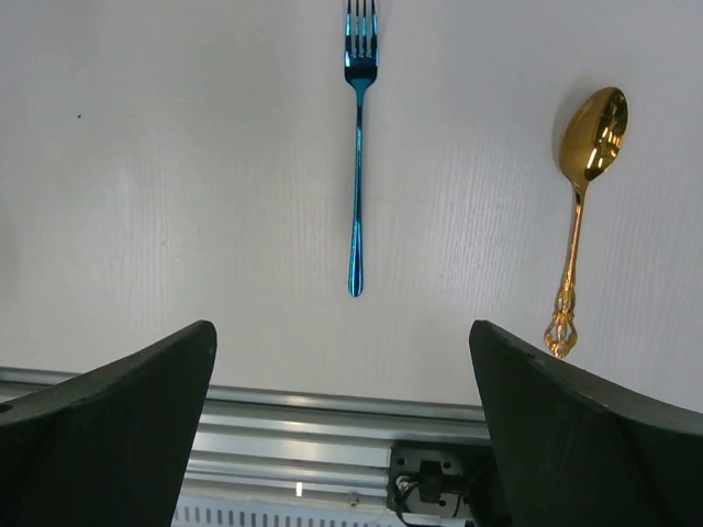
Q: If the spoon at (594, 136) slid into the fork at (363, 33), which way would the fork at (363, 33) get knocked from the camera's view, right or left?
A: left
Q: If you packed items into a bag while scanning the picture left to right, would the spoon at (594, 136) go in after the fork at (363, 33)?
A: yes
